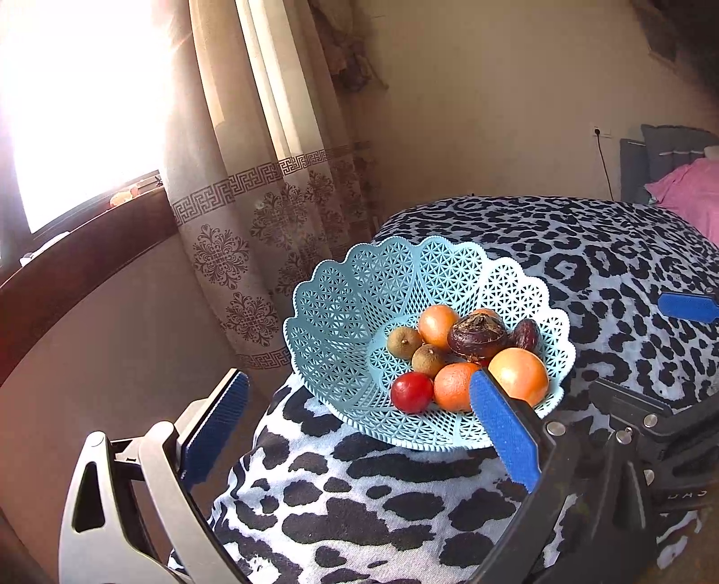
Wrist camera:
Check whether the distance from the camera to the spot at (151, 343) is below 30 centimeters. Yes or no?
No.
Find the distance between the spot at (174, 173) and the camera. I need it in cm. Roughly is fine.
About 42 centimeters.
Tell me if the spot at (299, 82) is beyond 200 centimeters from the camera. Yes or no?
No.
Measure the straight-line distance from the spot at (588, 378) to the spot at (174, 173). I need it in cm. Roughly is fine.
About 68 centimeters.
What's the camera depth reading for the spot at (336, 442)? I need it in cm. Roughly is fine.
About 17 centimeters.
